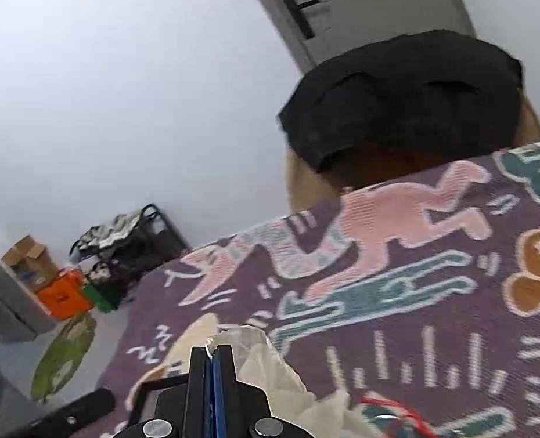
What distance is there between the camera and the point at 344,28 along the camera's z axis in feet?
4.610

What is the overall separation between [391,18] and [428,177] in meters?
1.310

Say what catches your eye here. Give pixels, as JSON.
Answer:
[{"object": "pouch", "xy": [276, 379]}, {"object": "red string bracelet", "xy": [405, 413]}]

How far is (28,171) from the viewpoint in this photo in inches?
73.38

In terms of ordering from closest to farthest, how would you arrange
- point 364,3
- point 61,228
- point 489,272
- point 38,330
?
point 489,272 < point 364,3 < point 61,228 < point 38,330

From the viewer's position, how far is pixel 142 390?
30.0 centimetres

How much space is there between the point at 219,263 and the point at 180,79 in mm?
1330

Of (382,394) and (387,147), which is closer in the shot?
(382,394)

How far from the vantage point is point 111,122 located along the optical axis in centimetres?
169.9

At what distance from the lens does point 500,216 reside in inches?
14.07

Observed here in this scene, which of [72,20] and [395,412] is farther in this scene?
[72,20]

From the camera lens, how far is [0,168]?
1.854 meters

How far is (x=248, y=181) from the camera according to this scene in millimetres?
1857

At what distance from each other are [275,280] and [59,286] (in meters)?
2.324

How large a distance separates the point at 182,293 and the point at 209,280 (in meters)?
0.048

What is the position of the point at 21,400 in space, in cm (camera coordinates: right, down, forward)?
(-107.8, 78.6, 114.6)

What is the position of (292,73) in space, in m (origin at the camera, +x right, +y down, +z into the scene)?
(0.122, -0.667, 1.548)

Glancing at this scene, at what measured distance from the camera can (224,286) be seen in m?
0.491
